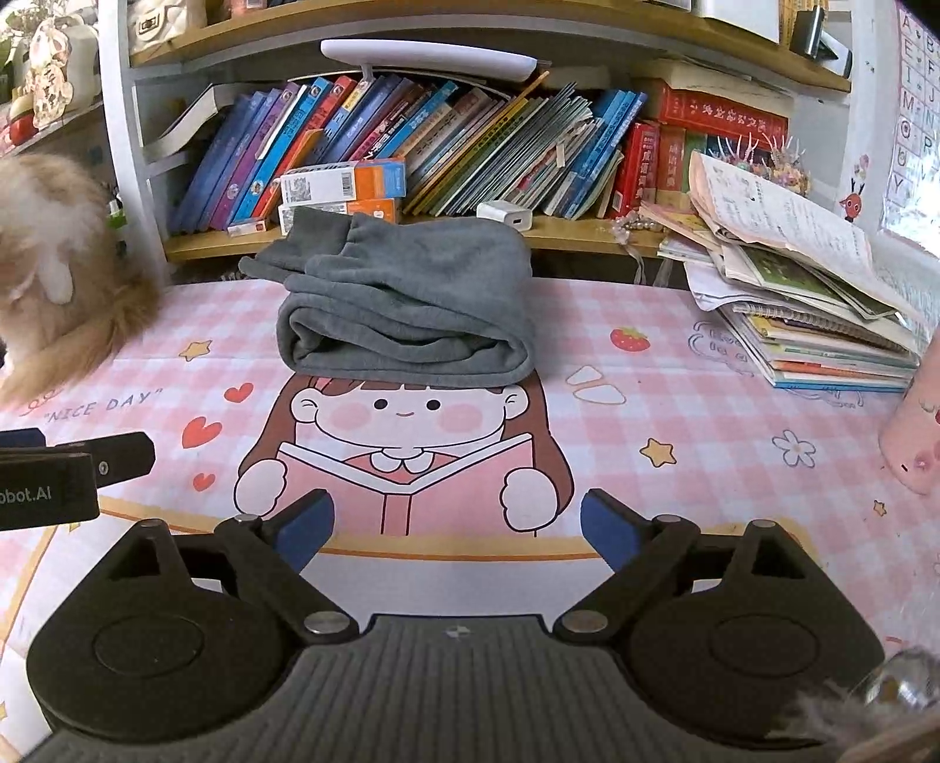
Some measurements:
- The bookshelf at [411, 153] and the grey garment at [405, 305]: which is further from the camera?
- the bookshelf
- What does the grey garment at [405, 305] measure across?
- 6.8 inches
